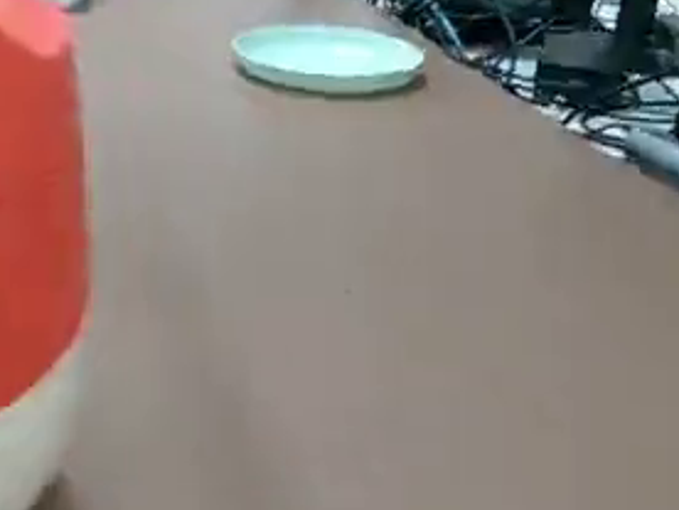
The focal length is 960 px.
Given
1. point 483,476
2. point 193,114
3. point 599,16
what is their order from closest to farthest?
point 483,476, point 193,114, point 599,16

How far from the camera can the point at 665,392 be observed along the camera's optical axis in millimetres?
467

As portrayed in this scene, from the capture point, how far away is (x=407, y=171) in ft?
2.300

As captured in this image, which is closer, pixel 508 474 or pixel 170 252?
pixel 508 474

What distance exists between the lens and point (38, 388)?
274 mm

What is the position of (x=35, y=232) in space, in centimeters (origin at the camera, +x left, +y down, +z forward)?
(8.4, -0.6, 25.7)

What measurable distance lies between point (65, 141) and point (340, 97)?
602 millimetres

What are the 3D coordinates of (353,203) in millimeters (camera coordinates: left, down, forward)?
(-8, -35, 639)

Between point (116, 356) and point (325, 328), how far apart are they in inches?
4.23

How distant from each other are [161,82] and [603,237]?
43.2 centimetres

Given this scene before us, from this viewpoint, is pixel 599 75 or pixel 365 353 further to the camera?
pixel 599 75

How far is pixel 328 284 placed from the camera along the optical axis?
0.534 meters

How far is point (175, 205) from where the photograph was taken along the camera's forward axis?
0.609m

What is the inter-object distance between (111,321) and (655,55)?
0.736m

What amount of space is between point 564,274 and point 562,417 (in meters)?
0.148

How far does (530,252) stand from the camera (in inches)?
23.44

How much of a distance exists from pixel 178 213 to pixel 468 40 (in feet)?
1.806

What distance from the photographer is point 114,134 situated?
720 millimetres

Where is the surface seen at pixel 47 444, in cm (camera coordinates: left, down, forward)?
(9.1, 5.9, 29.3)

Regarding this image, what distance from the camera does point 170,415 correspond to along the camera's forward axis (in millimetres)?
412

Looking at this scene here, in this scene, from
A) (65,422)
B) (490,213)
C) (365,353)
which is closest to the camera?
(65,422)

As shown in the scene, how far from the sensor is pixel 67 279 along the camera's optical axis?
0.283 m

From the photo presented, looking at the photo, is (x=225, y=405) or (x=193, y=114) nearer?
(x=225, y=405)
